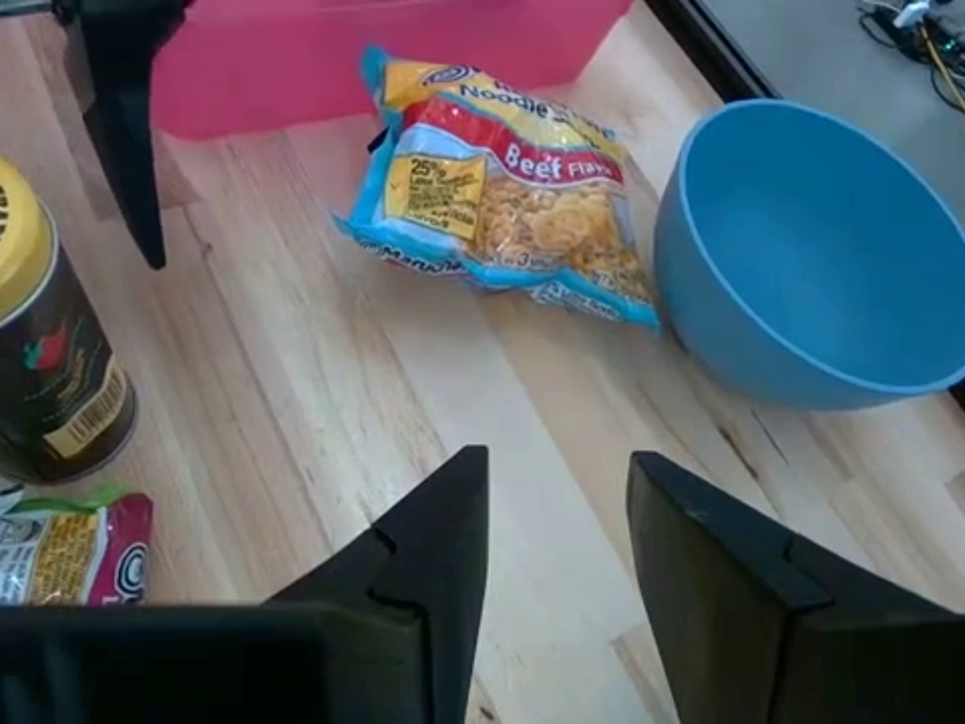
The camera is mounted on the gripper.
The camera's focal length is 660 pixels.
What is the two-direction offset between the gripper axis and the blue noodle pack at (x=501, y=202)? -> left 1.1 cm, up 2.4 cm
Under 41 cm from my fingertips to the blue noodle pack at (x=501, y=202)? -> yep
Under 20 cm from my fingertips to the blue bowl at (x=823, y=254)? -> nope
